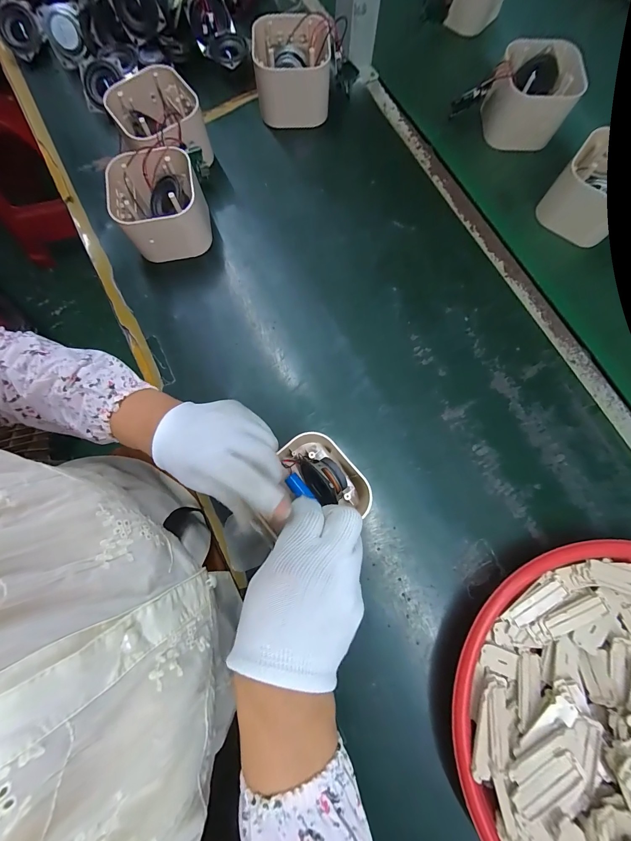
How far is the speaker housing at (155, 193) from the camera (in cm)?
35.2
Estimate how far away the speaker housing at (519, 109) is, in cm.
39.1
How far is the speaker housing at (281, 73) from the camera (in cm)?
38.5
